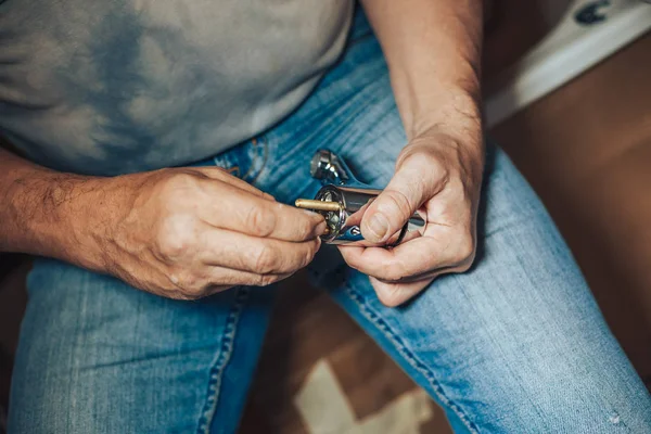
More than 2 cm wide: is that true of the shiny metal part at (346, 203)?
Yes.
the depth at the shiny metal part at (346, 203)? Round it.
Roughly 50 cm.
